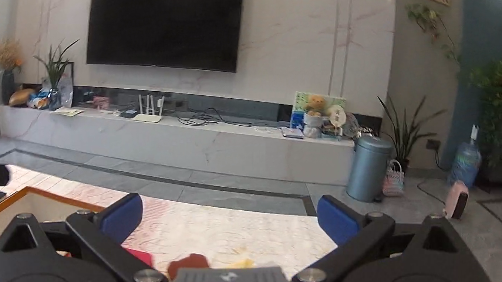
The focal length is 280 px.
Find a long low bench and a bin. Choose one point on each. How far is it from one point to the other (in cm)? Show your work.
Long low bench: pixel (176, 137), depth ≈ 180.4 cm
Bin: pixel (370, 168), depth ≈ 151.9 cm
Difference across the image ≈ 121.9 cm
Depth difference = 180.4 - 151.9 = 28.5 cm
Distance = √(difference across the image² + depth difference²) = √(121.9² + 28.5²) = 125.2 cm
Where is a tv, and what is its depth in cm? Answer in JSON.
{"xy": [165, 22], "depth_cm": 176.0}
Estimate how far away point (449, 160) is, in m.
1.921
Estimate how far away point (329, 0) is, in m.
1.720
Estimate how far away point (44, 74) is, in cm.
203.1
